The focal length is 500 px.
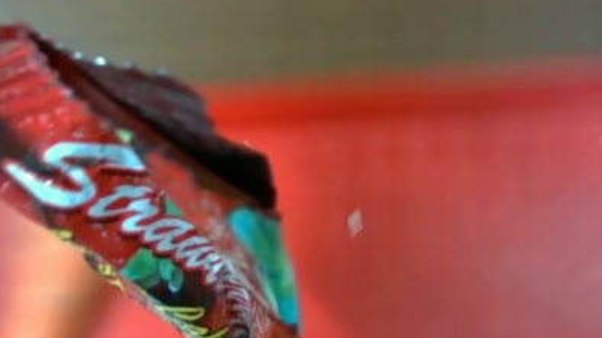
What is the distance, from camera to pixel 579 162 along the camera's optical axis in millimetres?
208

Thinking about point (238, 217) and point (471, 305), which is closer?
point (238, 217)

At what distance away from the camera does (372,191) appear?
19.6cm

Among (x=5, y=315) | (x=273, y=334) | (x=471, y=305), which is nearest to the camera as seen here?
(x=273, y=334)

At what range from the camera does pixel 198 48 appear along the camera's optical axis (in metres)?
0.193

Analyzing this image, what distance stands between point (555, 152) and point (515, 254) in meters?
0.043

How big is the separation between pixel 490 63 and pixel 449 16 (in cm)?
2.5

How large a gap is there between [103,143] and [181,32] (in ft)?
0.399

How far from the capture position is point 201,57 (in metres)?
0.192

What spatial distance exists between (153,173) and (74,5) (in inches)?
5.45

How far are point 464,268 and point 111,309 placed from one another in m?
0.138

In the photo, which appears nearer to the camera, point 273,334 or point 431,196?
point 273,334

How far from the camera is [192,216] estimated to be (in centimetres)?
8.3

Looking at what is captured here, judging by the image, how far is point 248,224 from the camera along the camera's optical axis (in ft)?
0.273

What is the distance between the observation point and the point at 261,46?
0.196 metres

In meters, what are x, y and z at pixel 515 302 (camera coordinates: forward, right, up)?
(0.201, 0.083, -0.053)

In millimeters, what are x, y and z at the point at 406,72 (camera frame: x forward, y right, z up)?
(202, 40, 37)

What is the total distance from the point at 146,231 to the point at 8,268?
0.128 meters

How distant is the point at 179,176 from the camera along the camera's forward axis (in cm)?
8.1

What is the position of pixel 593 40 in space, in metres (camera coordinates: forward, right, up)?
(0.212, 0.114, 0.050)

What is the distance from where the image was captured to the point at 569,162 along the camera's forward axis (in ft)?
0.681

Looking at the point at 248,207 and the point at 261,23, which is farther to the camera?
the point at 261,23

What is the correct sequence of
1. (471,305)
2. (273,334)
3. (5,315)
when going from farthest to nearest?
(471,305)
(5,315)
(273,334)
